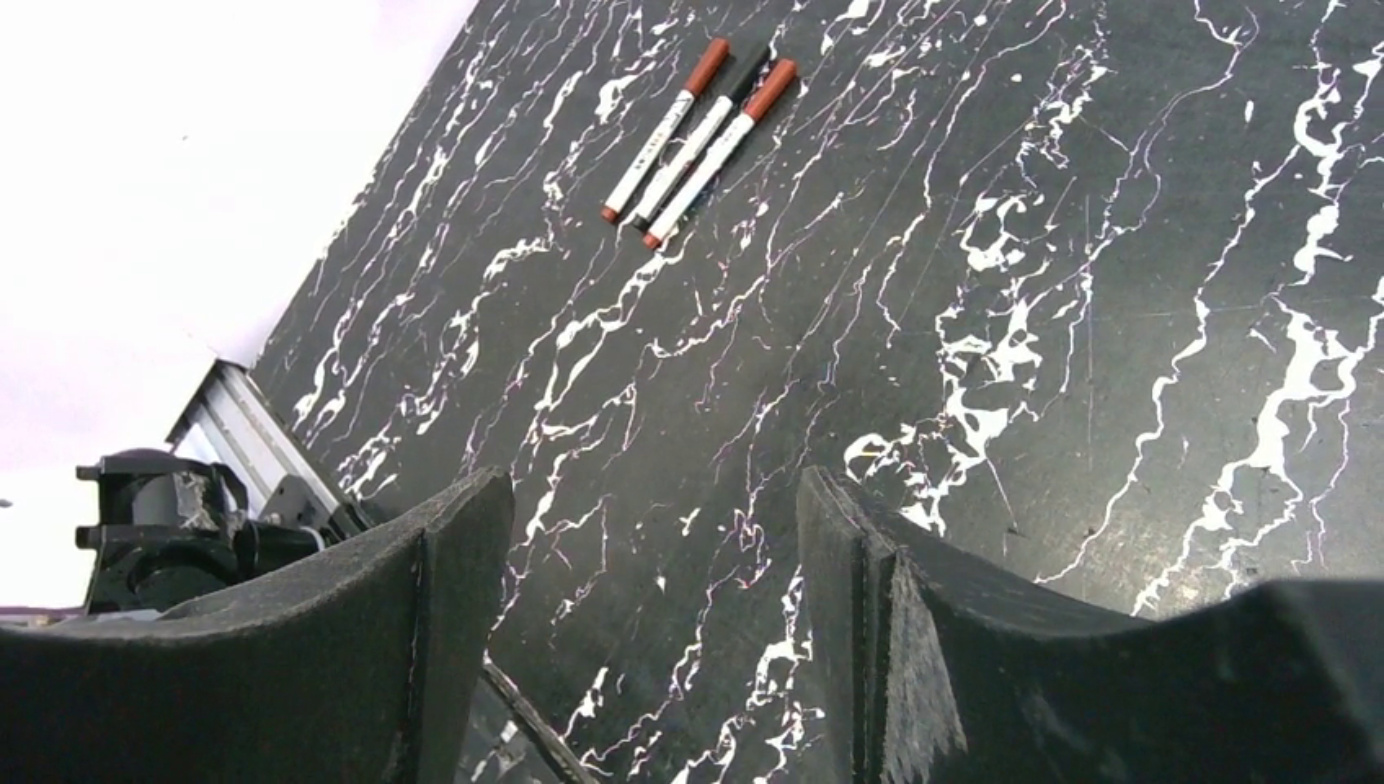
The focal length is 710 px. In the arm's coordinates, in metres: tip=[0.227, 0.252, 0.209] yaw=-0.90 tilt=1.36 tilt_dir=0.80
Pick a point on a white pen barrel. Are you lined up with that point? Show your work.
White pen barrel: at (741, 123)
Where the gripper would land if it went straight down: (903, 605)
Gap right in the picture: about -0.054 m
Gap up in the picture: about 0.296 m
Picture right, in the arm's axes = (cos(yaw), sin(yaw)) = (cos(-0.90), sin(-0.90)) = (0.622, -0.783)
Picture up, in the arm's axes = (-sin(yaw), cos(yaw)) = (0.783, 0.622)
Move = gap right * picture right + gap up * picture up = -0.054 * (0.622, -0.783) + 0.296 * (0.783, 0.622) = (0.198, 0.226) m
Goal = tip + move = (0.227, 0.252) + (0.198, 0.226) = (0.425, 0.478) m
Length of the move = sqrt(0.198^2 + 0.226^2) = 0.300 m
Lined up (within 0.02 m)? 0.300 >= 0.02, so no
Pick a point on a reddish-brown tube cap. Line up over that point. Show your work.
Reddish-brown tube cap: at (785, 69)
Where the gripper would land if it went straight down: (903, 605)
Gap right in the picture: about -0.018 m
Gap up in the picture: about 0.315 m
Picture right, in the arm's axes = (cos(yaw), sin(yaw)) = (cos(-0.90), sin(-0.90)) = (0.622, -0.783)
Picture up, in the arm's axes = (-sin(yaw), cos(yaw)) = (0.783, 0.622)
Move = gap right * picture right + gap up * picture up = -0.018 * (0.622, -0.783) + 0.315 * (0.783, 0.622) = (0.235, 0.210) m
Goal = tip + move = (0.227, 0.252) + (0.235, 0.210) = (0.462, 0.462) m
Length of the move = sqrt(0.235^2 + 0.210^2) = 0.315 m
Lined up before moving (within 0.02 m)? 0.315 >= 0.02, so no
